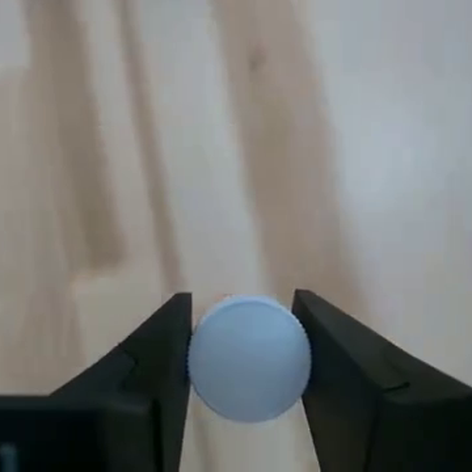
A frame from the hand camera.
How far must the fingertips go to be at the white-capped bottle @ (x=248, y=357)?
2.3 cm
